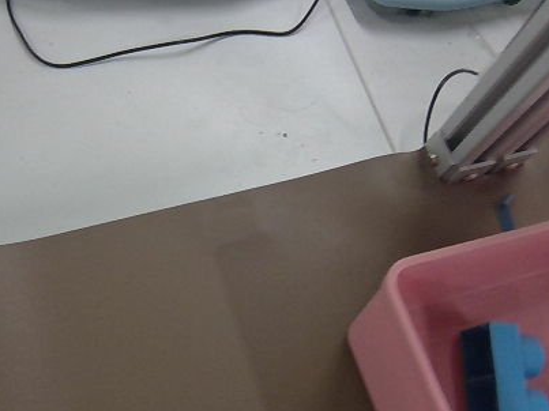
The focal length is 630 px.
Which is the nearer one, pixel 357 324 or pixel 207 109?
pixel 357 324

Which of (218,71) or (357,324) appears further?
(218,71)

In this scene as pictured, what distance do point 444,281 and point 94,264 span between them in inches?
8.08

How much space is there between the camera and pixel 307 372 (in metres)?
0.368

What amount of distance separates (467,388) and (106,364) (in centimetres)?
21.1

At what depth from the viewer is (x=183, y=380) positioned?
0.351 metres

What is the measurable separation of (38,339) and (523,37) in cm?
31.1

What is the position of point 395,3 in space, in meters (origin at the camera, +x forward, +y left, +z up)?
(0.615, -0.113, 0.189)

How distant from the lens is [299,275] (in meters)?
0.390

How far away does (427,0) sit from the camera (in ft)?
2.041

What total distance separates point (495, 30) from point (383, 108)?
0.159 m

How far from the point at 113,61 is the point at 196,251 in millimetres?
244

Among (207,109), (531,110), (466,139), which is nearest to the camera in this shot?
(531,110)

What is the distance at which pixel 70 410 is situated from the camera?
1.093 feet

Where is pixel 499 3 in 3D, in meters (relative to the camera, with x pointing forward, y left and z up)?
(0.657, -0.222, 0.200)

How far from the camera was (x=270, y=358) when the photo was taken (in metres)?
0.367

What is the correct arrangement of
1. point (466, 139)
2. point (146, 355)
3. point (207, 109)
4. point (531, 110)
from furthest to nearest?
point (207, 109) → point (466, 139) → point (531, 110) → point (146, 355)

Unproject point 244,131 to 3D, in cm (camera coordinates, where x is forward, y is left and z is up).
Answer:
(54.6, 2.6, 6.3)

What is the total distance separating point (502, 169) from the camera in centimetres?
44.1

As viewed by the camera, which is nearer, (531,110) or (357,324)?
(357,324)

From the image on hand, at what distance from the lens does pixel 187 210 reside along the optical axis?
0.393 meters

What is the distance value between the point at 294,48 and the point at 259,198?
0.231 m

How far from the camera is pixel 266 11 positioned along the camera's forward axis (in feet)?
1.964
